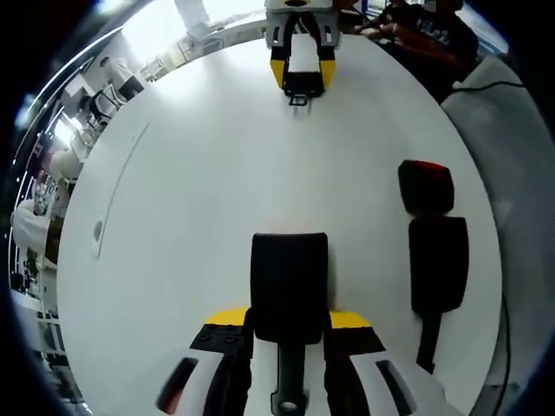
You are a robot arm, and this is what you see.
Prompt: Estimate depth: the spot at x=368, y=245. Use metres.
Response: The distance between the lens and the spot at x=368, y=245 is 0.129 m.

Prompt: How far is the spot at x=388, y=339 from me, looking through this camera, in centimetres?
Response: The spot at x=388, y=339 sits 10.3 cm from the camera.

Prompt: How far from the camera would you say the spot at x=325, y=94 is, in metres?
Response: From where the picture was taken, the spot at x=325, y=94 is about 0.193 m away.

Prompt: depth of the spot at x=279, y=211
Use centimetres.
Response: The spot at x=279, y=211 appears at a camera distance of 14.7 cm.

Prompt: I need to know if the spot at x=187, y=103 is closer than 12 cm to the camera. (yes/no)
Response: no

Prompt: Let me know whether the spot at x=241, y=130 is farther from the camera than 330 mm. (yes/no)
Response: no

